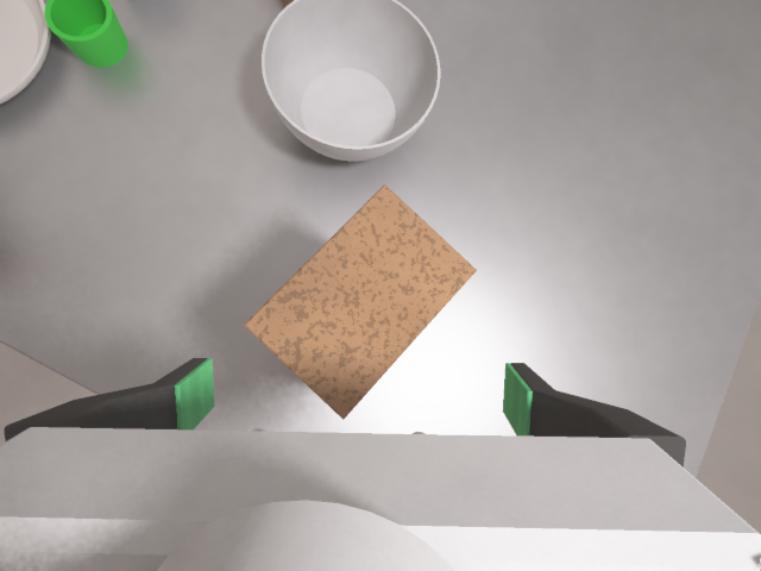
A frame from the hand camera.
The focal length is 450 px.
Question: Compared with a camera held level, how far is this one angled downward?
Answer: Roughly 79 deg

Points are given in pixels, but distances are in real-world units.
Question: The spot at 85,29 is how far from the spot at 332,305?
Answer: Roughly 370 millimeters

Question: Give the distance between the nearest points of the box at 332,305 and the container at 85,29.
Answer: Roughly 262 millimeters

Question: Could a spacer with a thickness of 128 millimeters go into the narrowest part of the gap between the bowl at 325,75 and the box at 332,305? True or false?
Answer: False

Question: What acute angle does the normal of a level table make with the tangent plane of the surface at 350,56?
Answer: Roughly 32 deg

